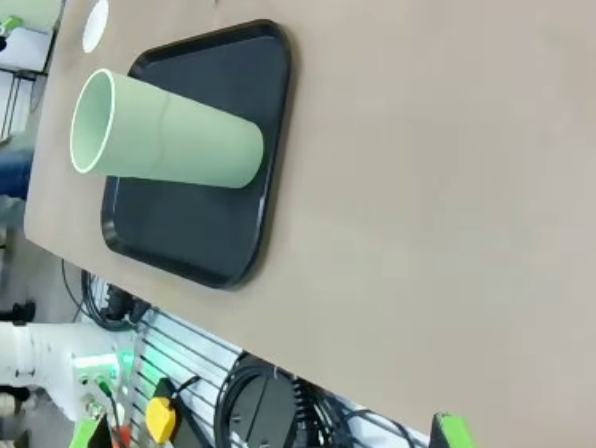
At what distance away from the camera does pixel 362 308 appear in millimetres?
428

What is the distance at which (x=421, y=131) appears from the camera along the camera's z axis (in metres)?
0.409

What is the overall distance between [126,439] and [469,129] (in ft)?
2.619

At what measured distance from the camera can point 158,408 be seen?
0.832 m

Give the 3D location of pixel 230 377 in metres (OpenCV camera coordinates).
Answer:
(-0.086, 0.197, 0.726)

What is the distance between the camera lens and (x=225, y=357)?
2.537 feet

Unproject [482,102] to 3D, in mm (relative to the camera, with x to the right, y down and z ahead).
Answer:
(125, -83, 375)

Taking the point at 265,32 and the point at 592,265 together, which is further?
the point at 265,32

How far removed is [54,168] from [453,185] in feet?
2.588

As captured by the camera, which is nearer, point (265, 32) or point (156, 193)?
point (265, 32)

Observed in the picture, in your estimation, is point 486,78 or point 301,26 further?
point 301,26

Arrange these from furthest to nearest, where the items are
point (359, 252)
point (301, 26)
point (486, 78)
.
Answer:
point (301, 26)
point (359, 252)
point (486, 78)

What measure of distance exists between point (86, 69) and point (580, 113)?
810mm

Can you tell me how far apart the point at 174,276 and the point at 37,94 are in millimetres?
4012

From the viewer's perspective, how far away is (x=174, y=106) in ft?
1.519

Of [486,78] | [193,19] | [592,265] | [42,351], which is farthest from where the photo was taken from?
[42,351]

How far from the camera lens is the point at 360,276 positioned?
43.4 cm

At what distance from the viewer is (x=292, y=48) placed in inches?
20.54

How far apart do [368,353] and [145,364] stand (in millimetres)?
610

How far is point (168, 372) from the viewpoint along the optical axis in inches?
34.37

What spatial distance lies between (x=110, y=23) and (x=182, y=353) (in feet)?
1.754

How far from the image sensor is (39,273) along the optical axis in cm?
348.1

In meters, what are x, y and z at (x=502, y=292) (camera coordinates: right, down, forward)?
(0.129, 0.041, 0.347)
